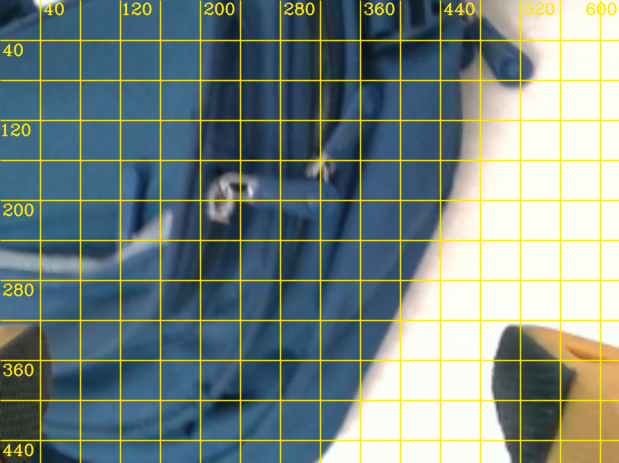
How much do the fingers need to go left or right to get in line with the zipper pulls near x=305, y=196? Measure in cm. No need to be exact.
right by 1cm
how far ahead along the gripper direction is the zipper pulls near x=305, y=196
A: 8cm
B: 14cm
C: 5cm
A
